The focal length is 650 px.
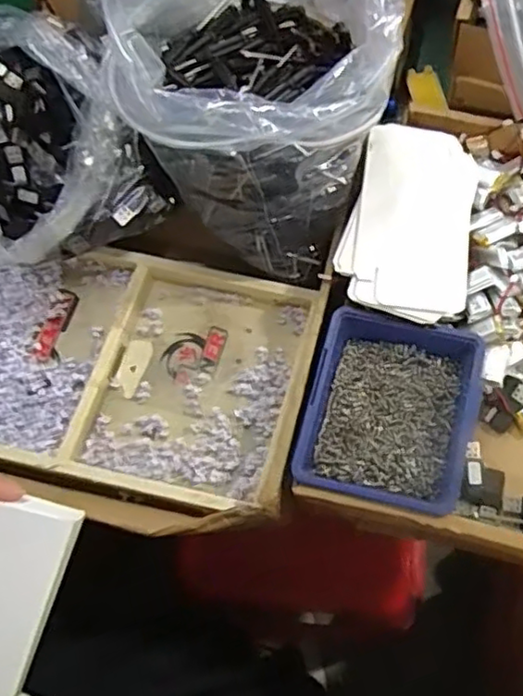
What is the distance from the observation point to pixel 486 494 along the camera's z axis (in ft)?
1.617

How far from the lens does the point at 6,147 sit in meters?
0.639

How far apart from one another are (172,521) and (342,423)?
145mm

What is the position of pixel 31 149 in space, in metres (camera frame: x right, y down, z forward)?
(-0.203, -0.181, 0.640)

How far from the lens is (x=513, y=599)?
3.698ft

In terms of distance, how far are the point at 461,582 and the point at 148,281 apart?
878 millimetres

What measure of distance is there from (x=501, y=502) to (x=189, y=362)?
0.284 metres

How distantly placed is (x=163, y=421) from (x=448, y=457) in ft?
0.767

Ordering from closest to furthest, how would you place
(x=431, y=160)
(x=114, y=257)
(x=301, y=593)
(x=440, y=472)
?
(x=440, y=472) → (x=431, y=160) → (x=114, y=257) → (x=301, y=593)

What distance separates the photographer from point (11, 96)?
64.7cm

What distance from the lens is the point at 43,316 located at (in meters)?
0.611

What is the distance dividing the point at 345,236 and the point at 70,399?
26.2cm

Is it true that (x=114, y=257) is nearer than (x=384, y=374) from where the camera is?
No

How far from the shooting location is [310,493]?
1.562ft

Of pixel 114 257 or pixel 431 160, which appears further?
pixel 114 257

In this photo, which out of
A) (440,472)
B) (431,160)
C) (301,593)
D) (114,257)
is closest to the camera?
(440,472)

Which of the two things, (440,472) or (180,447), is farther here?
(180,447)

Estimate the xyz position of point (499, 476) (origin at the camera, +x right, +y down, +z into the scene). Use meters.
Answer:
(0.191, 0.104, 0.499)

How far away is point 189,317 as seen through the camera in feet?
1.955

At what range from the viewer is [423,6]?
65.8 cm

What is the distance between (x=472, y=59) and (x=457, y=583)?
0.937 m

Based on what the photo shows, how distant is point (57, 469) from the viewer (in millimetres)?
538

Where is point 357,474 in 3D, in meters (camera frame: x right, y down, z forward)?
(0.075, 0.097, 0.491)
